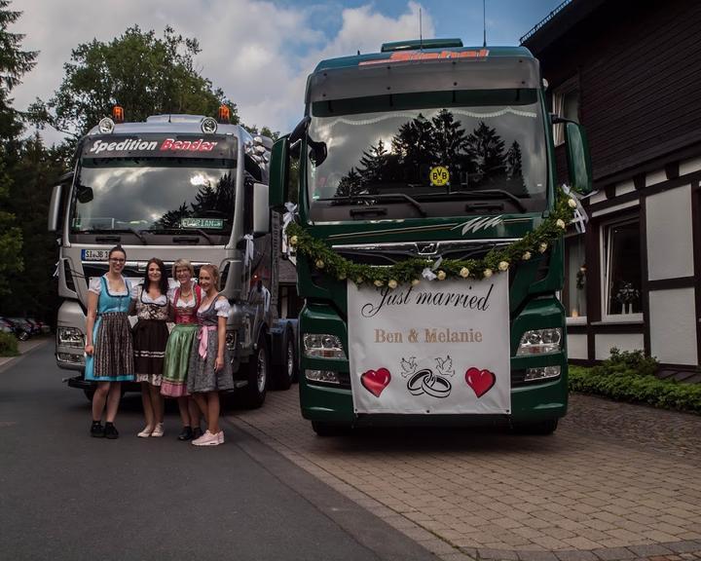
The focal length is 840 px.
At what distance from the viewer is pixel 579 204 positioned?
7.30m

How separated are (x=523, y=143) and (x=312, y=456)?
3396 mm

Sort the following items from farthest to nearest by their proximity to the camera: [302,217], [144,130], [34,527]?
[144,130] > [302,217] > [34,527]

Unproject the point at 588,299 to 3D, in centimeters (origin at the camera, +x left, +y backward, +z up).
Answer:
(-430, -1526, -34)

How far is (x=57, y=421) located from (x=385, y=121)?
539 cm

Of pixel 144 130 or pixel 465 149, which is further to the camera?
pixel 144 130

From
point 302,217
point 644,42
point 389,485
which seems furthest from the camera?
point 644,42

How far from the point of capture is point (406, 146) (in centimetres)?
760

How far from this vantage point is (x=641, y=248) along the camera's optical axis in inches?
529

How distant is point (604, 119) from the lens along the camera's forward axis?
15070 mm

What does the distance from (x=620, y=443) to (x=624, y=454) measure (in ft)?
2.35

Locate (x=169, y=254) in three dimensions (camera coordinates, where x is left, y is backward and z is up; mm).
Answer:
(2136, -9984, 305)

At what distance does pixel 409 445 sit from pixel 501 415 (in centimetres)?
147

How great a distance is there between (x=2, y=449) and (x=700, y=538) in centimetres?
595

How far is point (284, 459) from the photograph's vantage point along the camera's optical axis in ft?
24.7

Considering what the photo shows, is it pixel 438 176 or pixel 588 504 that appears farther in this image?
pixel 438 176

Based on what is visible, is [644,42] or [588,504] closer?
[588,504]

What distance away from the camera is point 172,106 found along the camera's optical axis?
5541 centimetres

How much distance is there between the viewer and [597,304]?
15.1 m

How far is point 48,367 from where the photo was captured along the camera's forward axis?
22.3 m

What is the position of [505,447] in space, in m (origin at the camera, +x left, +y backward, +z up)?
(-1.48, -8.07, -1.60)

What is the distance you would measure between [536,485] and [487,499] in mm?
609

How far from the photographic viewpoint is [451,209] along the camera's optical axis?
23.7 ft
